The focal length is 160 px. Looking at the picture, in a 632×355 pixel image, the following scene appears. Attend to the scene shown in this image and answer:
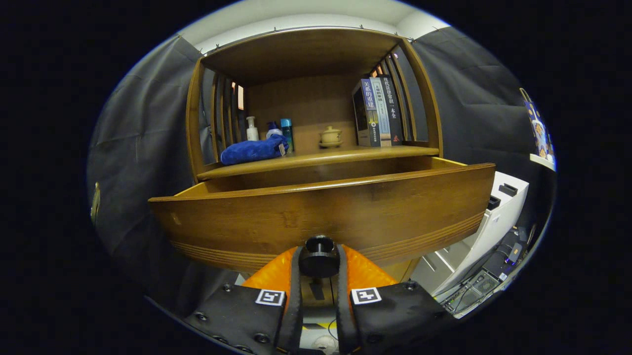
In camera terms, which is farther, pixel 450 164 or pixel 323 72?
pixel 323 72

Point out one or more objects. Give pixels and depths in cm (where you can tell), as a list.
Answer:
- blue cloth [253,150]: 41.0 cm
- slatted wooden hutch [306,54]
- wooden drawer [321,212]
- countertop [345,155]: 29.9 cm

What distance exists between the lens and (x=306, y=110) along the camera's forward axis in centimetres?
61.9

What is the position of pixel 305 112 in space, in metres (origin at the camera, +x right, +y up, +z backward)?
(-0.062, 0.347, -0.622)

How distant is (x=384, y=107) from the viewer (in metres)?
0.41

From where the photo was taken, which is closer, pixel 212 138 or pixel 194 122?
pixel 194 122

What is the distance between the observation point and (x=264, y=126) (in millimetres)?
634

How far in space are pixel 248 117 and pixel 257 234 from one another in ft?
1.99

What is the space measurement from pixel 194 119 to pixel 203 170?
0.515 feet

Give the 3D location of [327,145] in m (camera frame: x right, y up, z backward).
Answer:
(0.024, 0.161, -0.568)

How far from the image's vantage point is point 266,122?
62.8cm

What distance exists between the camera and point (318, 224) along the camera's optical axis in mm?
160

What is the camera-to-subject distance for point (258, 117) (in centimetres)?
61.9

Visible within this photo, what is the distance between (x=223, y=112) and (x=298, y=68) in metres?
0.36

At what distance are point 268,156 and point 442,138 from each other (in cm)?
43.9

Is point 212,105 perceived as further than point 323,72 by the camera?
No

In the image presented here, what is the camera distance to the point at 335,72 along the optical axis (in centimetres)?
55.2

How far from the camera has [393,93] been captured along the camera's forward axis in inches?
15.75
